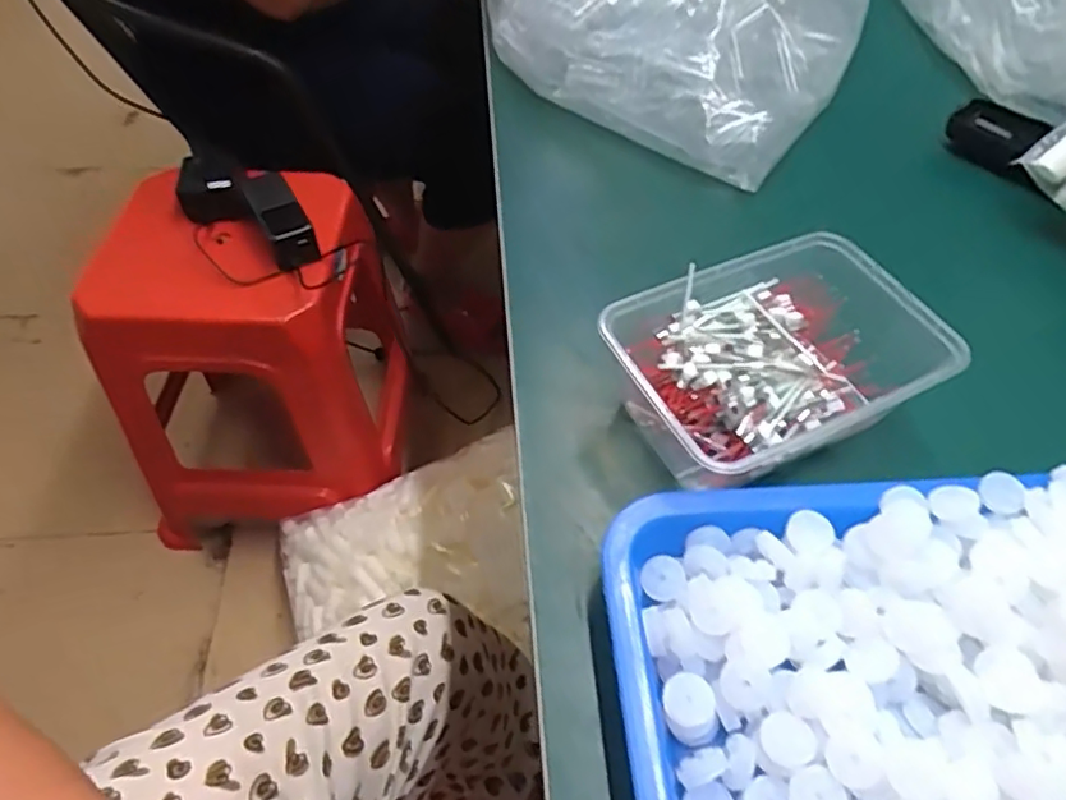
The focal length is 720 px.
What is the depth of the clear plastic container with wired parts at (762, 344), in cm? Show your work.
Opposite edges: (631, 416), (911, 292)
Actual size ≈ 17.2 cm
Size in the image = √((911 − 631)² + (416 − 292)²) = 306 px
Distance from the camera = focal length × actual size ÷ size in the image = 720 × 17.2 ÷ 306 = 40.5 cm
